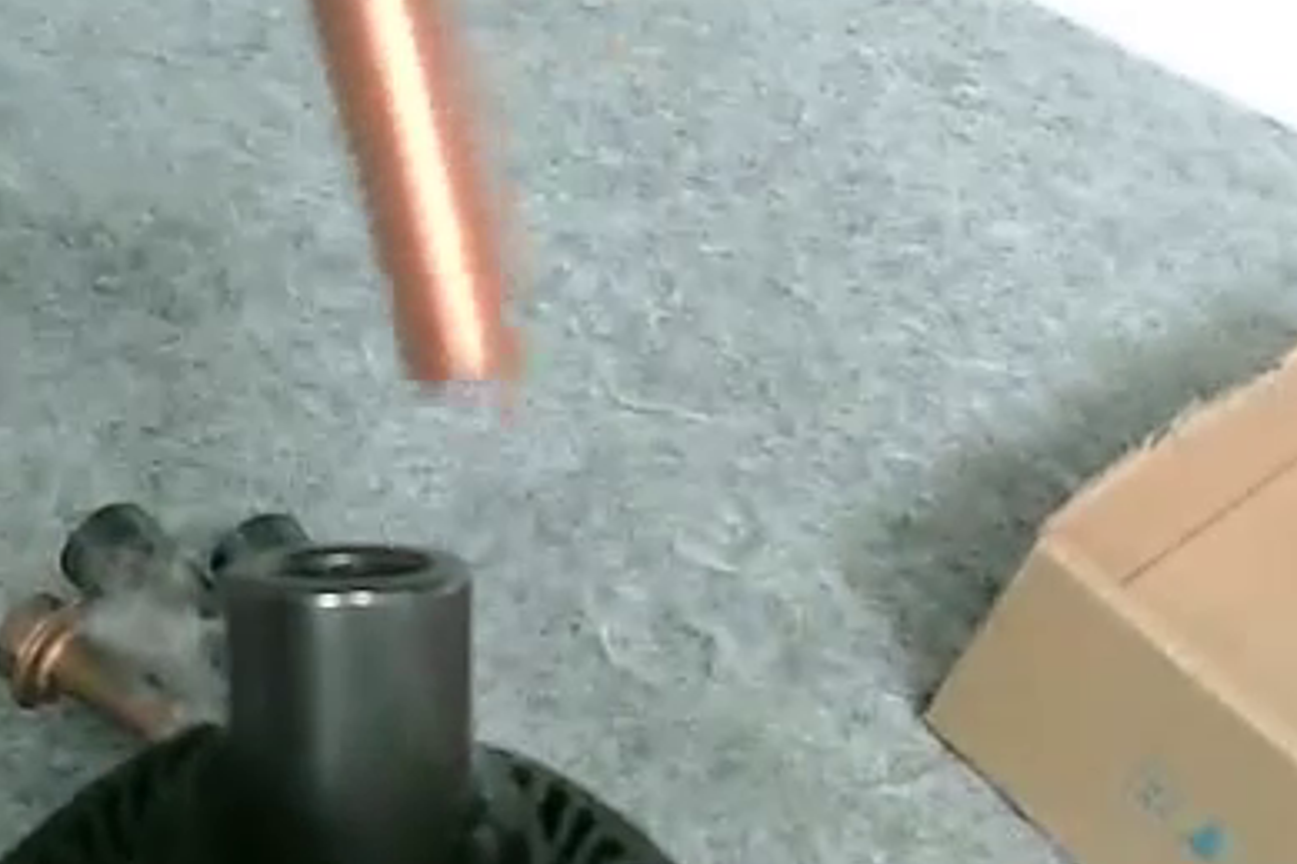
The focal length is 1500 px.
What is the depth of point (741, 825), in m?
0.250
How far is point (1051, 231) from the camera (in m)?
0.382
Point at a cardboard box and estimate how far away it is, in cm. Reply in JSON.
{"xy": [1211, 672], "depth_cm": 22.1}
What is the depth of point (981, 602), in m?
0.292
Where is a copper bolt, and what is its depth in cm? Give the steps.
Position in the image: (48, 662)
Edges: (7, 612), (127, 733)
Apparent span = sqrt((127 - 7)**2 + (733 - 612)**2) = 170 px
Actual span ~ 3.0 cm
Distance = focal length * actual span / apparent span = 1500 * 3.0 / 170 = 26.5 cm
